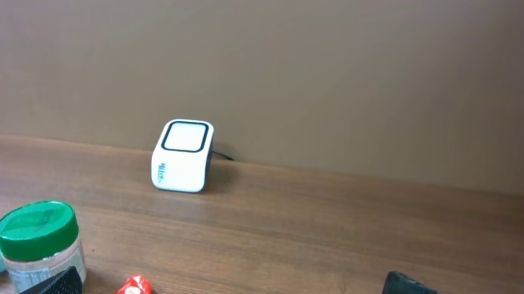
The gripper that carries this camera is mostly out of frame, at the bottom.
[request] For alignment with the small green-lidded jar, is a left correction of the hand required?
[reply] yes
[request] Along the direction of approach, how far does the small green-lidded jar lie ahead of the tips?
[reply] 15.6 cm
